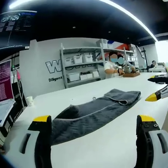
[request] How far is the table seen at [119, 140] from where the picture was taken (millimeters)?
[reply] Approx. 151 mm
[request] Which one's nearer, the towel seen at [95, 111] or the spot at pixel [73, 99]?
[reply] The towel seen at [95, 111]
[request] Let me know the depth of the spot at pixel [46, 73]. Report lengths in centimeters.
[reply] Approx. 251 cm
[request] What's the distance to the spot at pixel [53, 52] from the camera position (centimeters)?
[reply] Approx. 255 cm
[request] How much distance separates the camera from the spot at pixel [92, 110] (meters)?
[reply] Approx. 0.37 m
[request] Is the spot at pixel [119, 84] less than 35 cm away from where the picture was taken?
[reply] No
